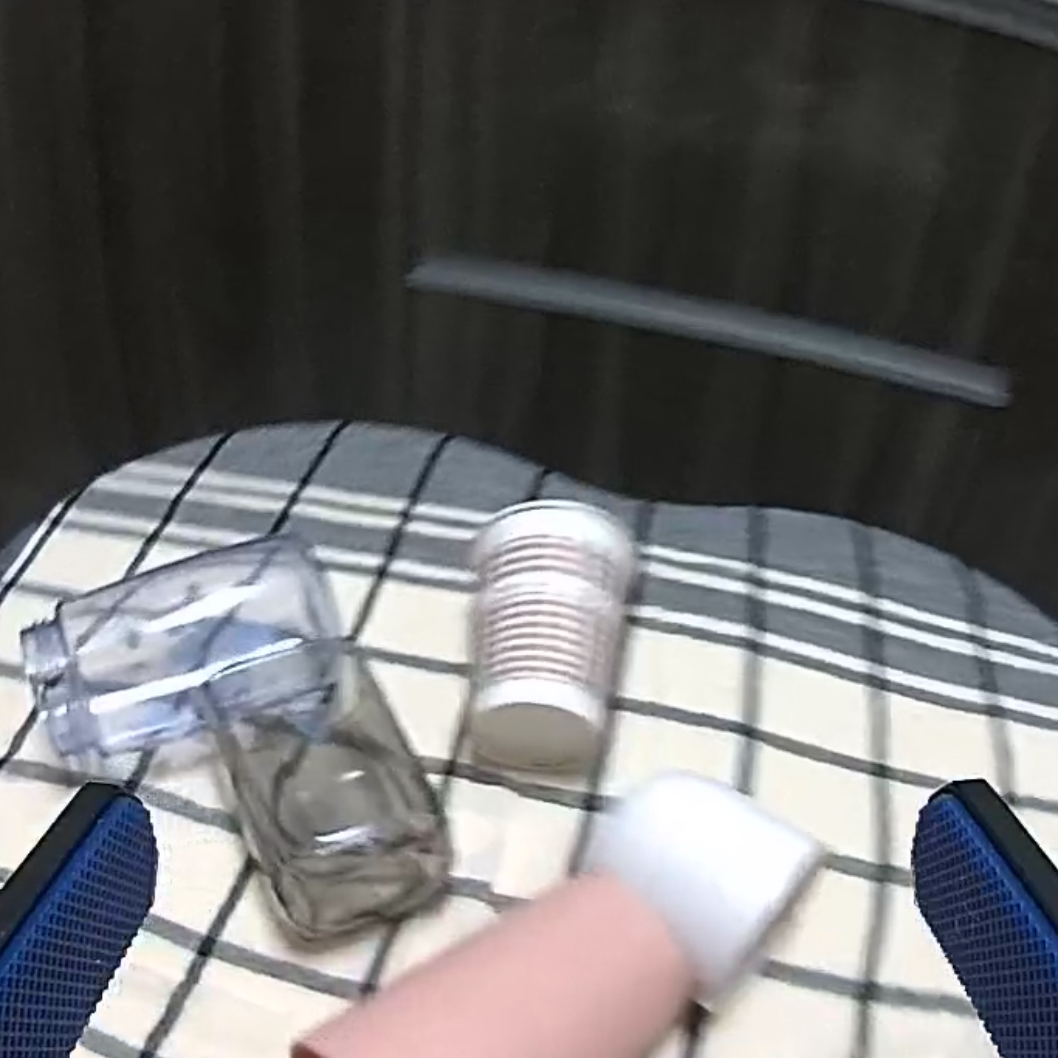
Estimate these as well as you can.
Rebuilding this photo as paper cutout layers, should the striped paper cup at pixel (542, 629) be placed in front of the pink cup at pixel (504, 1040)? No.
With a horizontal ruler's zero at the left edge of the photo, which has the smaller reading, the pink cup at pixel (504, 1040) or the white cup at pixel (713, 893)? The pink cup.
If the photo were rotated 90 degrees counterclockwise, would the striped paper cup at pixel (542, 629) appear above or below the white cup at pixel (713, 893)? Below.
